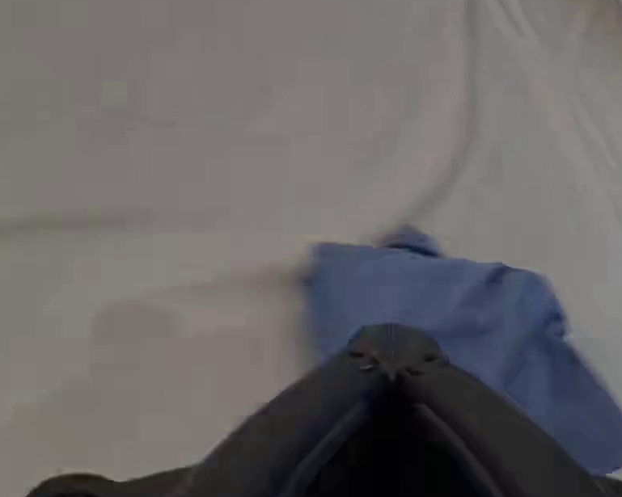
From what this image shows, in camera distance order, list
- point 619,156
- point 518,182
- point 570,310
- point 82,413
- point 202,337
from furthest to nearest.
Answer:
point 619,156, point 518,182, point 570,310, point 202,337, point 82,413

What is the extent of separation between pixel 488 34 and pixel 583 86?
0.169 meters

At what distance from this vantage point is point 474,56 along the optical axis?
50.1cm

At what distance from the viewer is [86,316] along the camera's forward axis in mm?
275

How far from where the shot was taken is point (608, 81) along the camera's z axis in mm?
582

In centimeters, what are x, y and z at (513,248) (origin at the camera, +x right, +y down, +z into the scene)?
(17.8, 0.5, 38.5)

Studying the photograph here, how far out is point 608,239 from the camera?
424 millimetres

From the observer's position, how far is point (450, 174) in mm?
405

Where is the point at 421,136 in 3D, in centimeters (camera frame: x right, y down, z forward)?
(10.4, -10.4, 41.6)

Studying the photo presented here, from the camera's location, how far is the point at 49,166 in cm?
30.7

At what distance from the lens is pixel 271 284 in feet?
1.039

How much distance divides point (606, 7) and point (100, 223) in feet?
3.306

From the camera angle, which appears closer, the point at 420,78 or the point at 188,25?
the point at 188,25

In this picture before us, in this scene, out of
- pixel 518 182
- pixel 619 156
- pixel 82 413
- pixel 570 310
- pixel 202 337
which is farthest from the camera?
pixel 619 156

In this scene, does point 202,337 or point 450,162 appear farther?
point 450,162

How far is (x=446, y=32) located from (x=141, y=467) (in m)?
0.545

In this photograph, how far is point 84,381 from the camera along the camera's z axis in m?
0.259

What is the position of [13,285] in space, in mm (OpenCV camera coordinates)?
(-194, 35, 268)

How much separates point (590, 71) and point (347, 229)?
1.711ft

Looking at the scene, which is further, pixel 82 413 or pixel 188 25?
pixel 188 25

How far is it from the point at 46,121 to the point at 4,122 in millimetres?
37

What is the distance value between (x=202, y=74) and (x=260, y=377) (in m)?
0.255

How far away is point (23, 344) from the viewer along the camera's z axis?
25.6 cm
